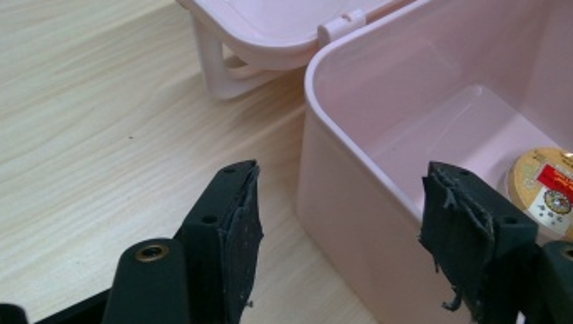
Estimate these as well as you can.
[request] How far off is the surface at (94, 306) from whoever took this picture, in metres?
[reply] 0.07 metres.
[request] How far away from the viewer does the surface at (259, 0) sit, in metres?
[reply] 0.20 metres.
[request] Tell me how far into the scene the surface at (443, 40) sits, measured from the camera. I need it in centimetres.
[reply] 21 centimetres.
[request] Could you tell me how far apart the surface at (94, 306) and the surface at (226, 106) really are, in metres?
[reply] 0.23 metres.
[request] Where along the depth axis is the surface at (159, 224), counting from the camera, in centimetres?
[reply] 23 centimetres.
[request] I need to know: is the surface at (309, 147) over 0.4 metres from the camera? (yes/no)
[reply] No.
